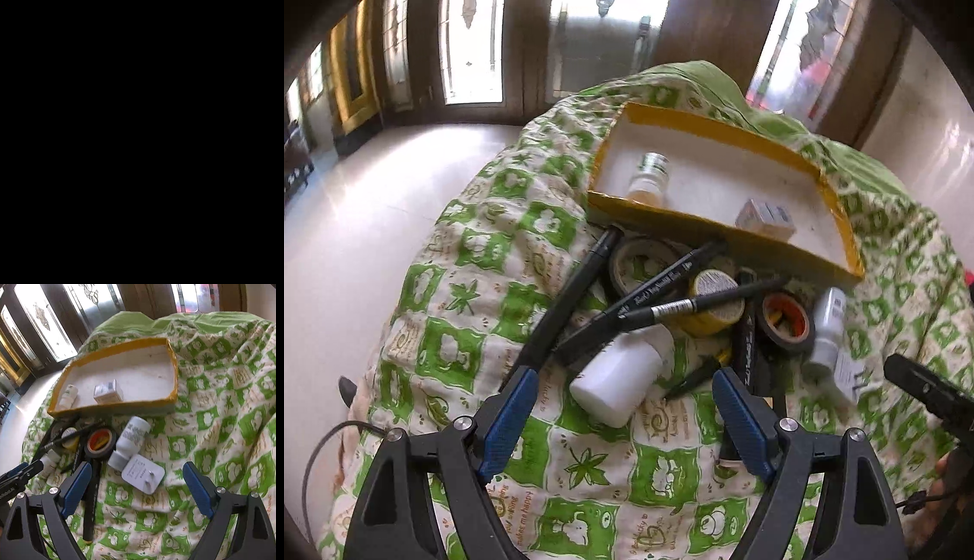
Say the depth of the yellow-rimmed white tray at (x=720, y=232).
About 0.188 m from the camera.
does the black tape roll at (x=786, y=321) sit further than 0.3 m away from the lens
Write 1 for yes and 0 for no.
0
how far the labelled white bottle at (x=828, y=327) from the small bottle at (x=650, y=177)
That's roughly 0.195 m.
Does the yellow tape roll at (x=708, y=325) appear closer to the camera than the small box at (x=765, y=215) in this picture? Write 1 for yes and 0 for no.
1
